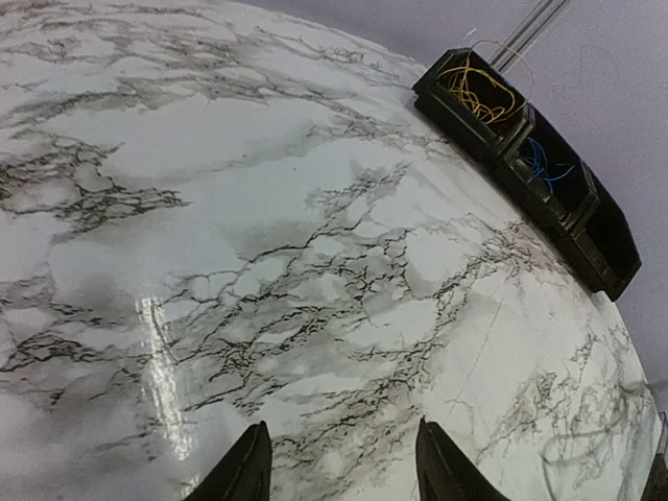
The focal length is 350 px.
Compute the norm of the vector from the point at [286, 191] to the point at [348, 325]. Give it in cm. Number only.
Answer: 8.9
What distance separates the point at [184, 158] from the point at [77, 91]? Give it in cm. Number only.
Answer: 9.8
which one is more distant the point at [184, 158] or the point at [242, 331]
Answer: point at [184, 158]
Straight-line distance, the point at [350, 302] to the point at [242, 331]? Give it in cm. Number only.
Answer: 6.3
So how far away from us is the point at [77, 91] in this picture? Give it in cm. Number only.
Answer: 16.9
